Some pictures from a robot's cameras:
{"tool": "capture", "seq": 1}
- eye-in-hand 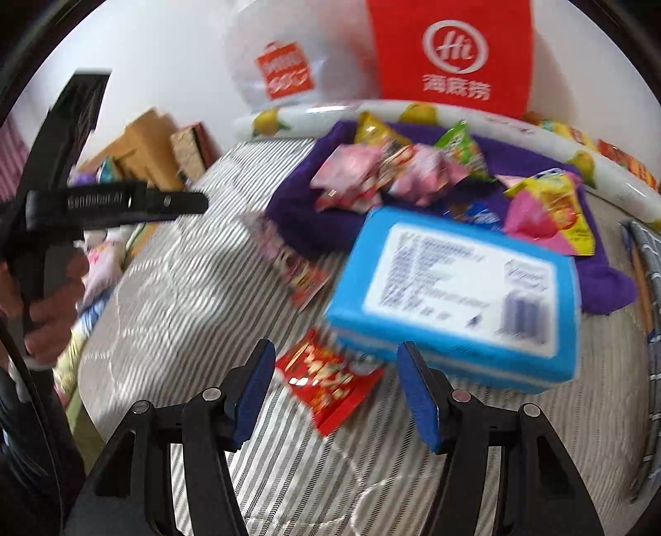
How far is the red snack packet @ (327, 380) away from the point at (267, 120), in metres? 0.401
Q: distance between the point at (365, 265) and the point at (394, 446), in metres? 0.120
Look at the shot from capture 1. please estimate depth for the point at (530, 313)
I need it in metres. 0.109
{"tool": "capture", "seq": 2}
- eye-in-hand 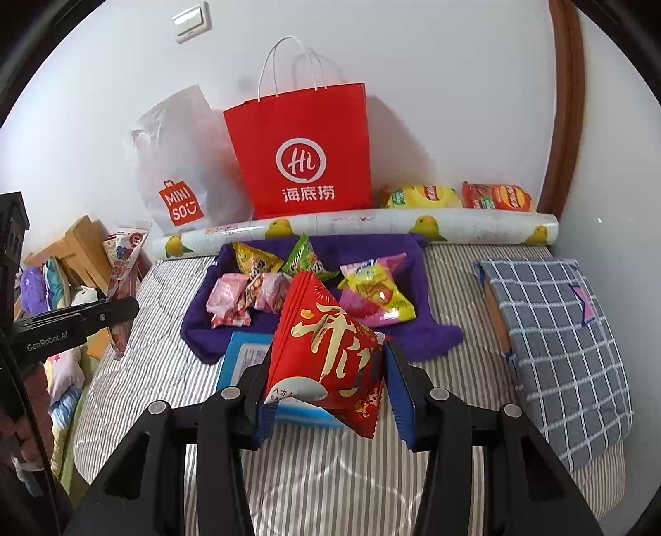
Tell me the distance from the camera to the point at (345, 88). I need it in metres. 0.293
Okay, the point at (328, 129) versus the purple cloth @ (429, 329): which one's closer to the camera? purple cloth @ (429, 329)
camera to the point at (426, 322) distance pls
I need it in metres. 0.289
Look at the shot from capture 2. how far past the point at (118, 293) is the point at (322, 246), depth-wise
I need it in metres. 0.275
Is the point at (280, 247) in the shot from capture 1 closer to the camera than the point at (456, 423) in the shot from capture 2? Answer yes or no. No.
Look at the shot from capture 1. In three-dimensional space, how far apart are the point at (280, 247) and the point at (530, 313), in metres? 0.193
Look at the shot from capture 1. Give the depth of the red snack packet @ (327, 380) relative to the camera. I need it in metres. 0.147
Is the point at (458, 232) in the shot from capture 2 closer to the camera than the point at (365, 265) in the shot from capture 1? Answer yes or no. No.
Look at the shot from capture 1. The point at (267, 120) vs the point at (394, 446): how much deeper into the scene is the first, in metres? 0.215
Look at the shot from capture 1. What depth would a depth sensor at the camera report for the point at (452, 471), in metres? 0.045
